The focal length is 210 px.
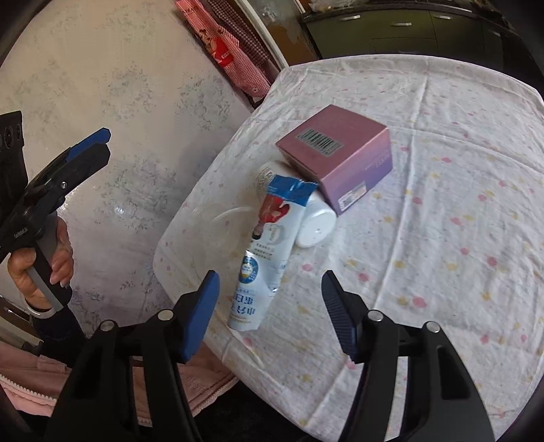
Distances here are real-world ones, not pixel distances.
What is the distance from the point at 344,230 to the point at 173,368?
16.3 centimetres

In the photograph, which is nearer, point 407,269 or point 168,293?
point 407,269

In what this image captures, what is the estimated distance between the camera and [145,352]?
5.1 cm

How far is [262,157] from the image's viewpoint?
287 mm

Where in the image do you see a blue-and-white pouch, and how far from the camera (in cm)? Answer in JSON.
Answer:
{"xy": [262, 258], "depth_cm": 14.9}

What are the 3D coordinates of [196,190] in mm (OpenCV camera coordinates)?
(-124, -55, 334)

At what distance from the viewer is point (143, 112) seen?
622 millimetres

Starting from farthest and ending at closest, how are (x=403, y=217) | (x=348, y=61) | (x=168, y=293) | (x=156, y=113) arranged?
(x=156, y=113)
(x=348, y=61)
(x=168, y=293)
(x=403, y=217)

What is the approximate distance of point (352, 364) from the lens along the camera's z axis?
0.116 m

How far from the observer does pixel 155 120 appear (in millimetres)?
667

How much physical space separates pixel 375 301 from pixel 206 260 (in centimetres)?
18.7

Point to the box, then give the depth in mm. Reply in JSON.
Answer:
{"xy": [340, 156], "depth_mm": 145}

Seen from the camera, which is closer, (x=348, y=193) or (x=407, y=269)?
(x=407, y=269)

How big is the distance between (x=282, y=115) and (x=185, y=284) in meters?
0.304

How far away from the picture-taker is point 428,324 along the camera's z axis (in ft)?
0.197

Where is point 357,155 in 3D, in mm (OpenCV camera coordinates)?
(66, -51, 142)

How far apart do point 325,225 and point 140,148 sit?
76.2 cm

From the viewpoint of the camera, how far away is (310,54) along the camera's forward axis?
1.032m

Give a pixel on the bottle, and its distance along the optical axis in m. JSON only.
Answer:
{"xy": [313, 218], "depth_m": 0.149}

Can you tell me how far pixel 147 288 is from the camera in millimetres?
736
